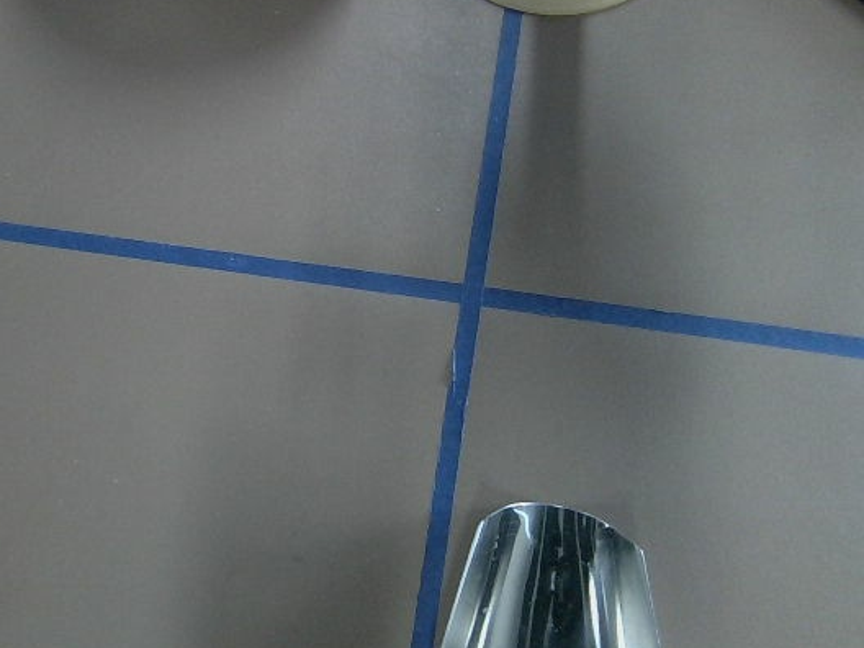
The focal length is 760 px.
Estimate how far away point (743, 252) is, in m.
0.369
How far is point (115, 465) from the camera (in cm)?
37.6
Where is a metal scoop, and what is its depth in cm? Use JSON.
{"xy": [549, 640], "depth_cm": 32.5}
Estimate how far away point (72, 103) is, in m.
0.420
